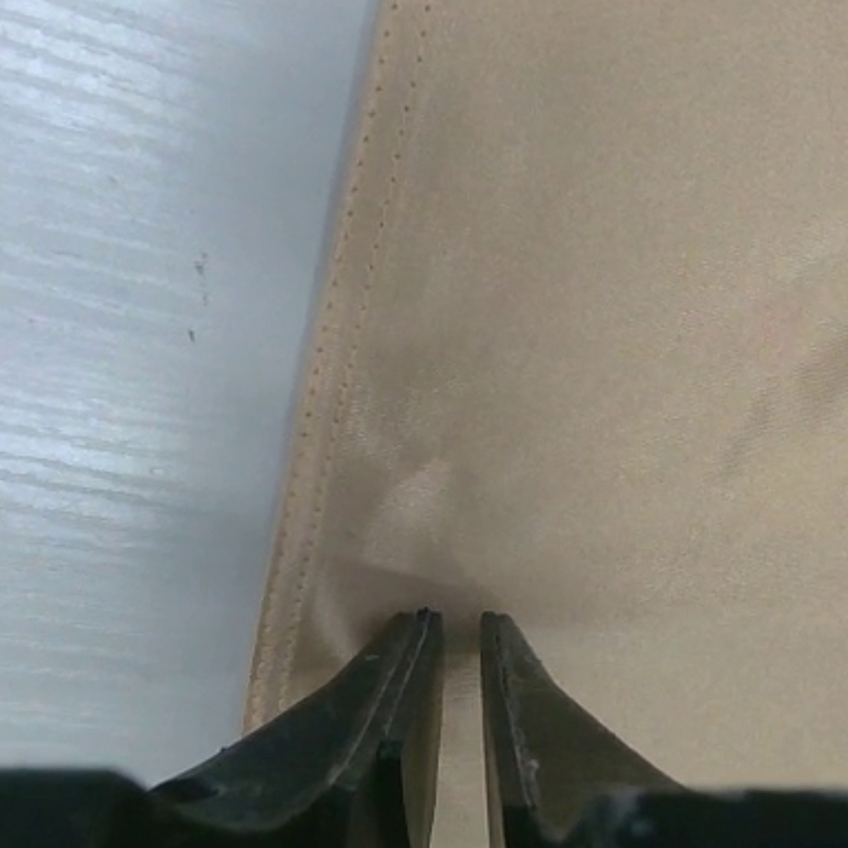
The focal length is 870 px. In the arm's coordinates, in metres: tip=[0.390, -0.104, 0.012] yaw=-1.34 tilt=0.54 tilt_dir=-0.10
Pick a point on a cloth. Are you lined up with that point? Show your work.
Cloth: pixel (747, 348)
Spot straight below the gripper: (454, 614)
Gap right in the image: about 0.050 m
Gap up in the image: about 0.046 m
Image right, in the arm's axes = (cos(yaw), sin(yaw)) = (cos(-1.34), sin(-1.34)) = (0.229, -0.973)
Image up, in the arm's axes = (-sin(yaw), cos(yaw)) = (0.973, 0.229)
Move = gap right * image right + gap up * image up = 0.050 * (0.229, -0.973) + 0.046 * (0.973, 0.229) = (0.056, -0.038) m
Target = tip + move = (0.390, -0.104) + (0.056, -0.038) = (0.446, -0.142) m
Distance to move = sqrt(0.056^2 + (-0.038)^2) = 0.068 m
Lined up (within 0.02 m)? 0.068 >= 0.02, so no
